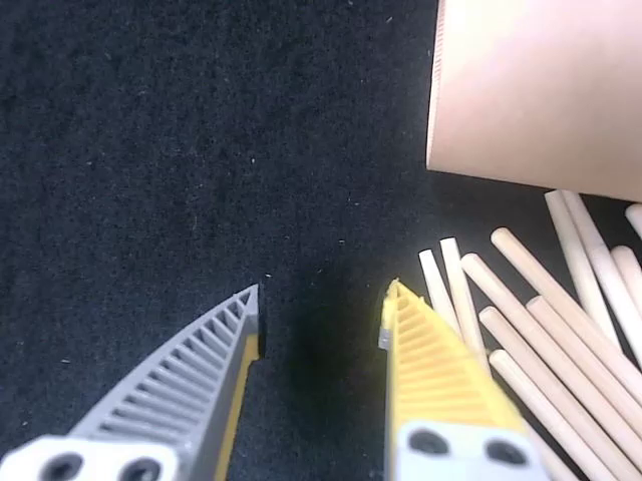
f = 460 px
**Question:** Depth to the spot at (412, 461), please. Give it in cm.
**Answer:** 7.1

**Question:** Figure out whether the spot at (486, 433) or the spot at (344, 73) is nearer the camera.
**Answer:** spot at (486, 433)

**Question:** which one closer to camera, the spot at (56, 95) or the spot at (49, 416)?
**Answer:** spot at (49, 416)

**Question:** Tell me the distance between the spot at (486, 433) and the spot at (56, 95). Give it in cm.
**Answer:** 17.7

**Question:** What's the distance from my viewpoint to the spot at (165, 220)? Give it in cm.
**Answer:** 15.6

